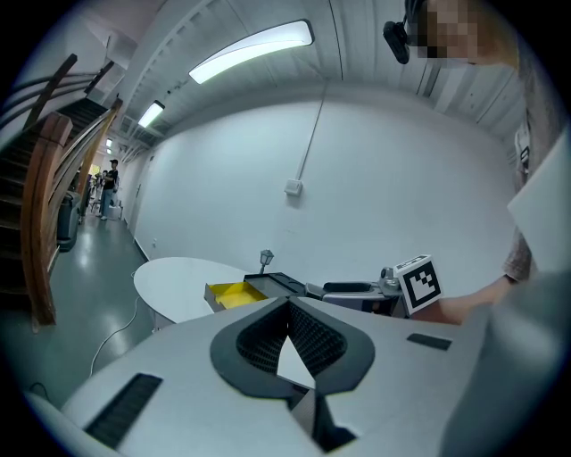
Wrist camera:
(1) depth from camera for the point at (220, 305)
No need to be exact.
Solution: 34 cm
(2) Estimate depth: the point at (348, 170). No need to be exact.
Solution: 72 cm
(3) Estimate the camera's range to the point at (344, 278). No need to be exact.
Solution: 66 cm
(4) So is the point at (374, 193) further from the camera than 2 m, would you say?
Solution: no
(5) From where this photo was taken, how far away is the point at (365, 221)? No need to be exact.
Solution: 66 cm
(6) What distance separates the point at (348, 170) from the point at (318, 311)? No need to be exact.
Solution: 84 cm
